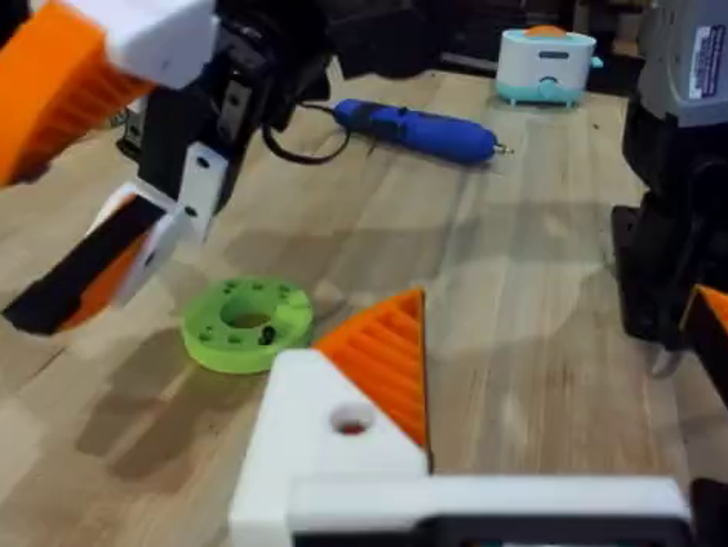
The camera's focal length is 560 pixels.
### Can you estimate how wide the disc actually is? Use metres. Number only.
0.085

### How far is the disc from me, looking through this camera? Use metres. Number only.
0.406

